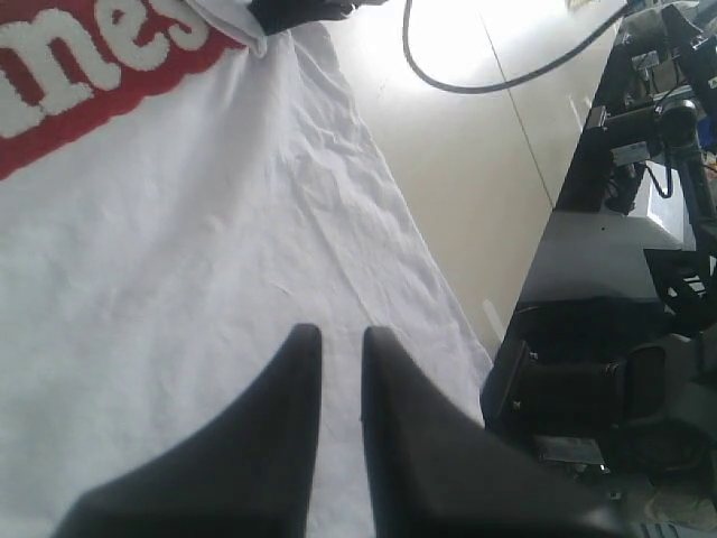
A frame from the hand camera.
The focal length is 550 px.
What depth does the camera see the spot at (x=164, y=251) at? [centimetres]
about 29.0 centimetres
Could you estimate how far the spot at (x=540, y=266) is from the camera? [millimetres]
about 1432 millimetres
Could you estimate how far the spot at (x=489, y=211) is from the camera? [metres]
about 0.647 metres
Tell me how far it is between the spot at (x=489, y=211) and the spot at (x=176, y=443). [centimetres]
about 46.3 centimetres
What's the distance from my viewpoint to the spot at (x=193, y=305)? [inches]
about 11.7 inches
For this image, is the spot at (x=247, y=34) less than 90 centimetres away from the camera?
yes
